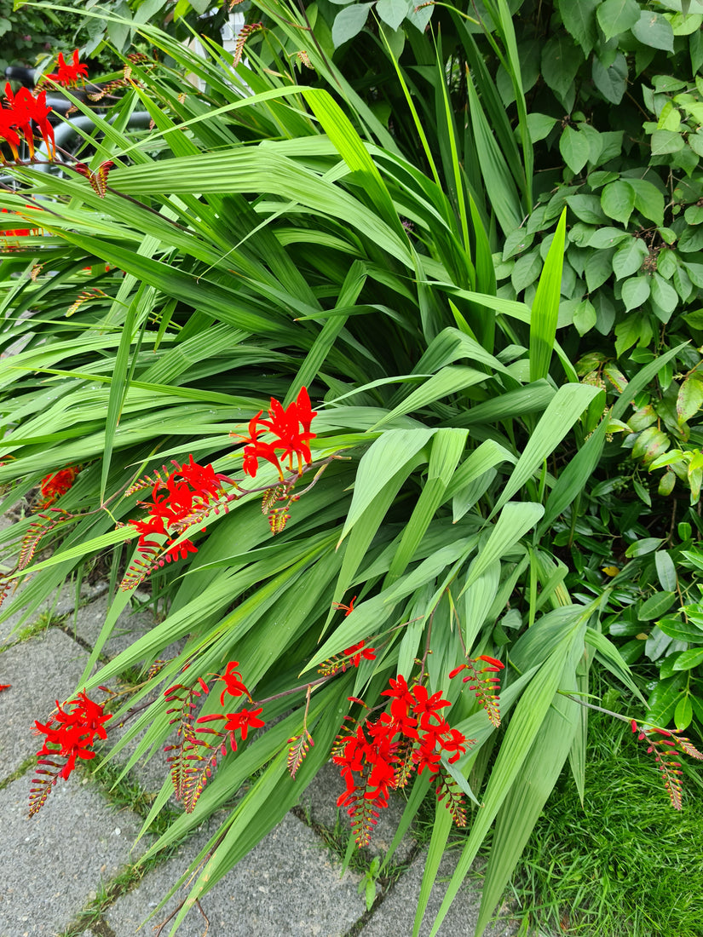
Does the width of the broad green leaf at (546, 307) exceed 2 cm? Yes
Width of the red crocosmia flower at (66, 742) please. About 9.5 cm
Depth-wise, which is further back, the broad green leaf at (546, 307) or the red flower at (176, 509)? The broad green leaf
Between the broad green leaf at (546, 307) and the red crocosmia flower at (66, 742), how far is it? About 96.0 cm
How big is the red crocosmia flower at (66, 742) along its longest side? About 18.2 cm
